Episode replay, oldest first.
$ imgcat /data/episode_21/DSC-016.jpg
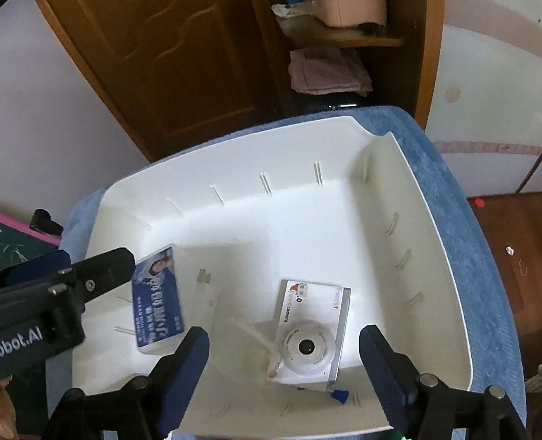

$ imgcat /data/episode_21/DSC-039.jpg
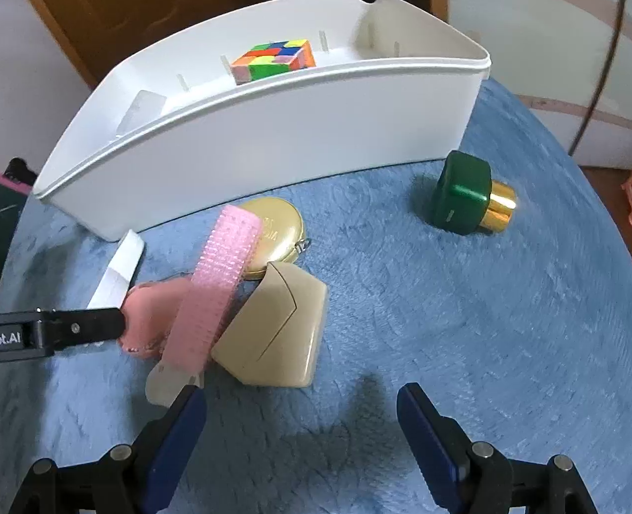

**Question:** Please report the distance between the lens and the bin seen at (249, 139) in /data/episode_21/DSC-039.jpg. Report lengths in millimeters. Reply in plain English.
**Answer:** The camera is 161 mm from the bin seen at (249, 139) in /data/episode_21/DSC-039.jpg.

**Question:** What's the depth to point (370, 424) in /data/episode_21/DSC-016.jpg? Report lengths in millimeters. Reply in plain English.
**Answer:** Its depth is about 97 mm.

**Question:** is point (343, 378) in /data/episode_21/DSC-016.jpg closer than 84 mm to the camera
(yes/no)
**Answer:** no

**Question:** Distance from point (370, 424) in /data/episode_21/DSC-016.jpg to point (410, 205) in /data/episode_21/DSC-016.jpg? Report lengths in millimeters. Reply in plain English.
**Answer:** About 156 mm, straight-line.

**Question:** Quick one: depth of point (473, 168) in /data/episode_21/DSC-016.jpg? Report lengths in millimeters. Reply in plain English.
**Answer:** Its depth is about 752 mm.

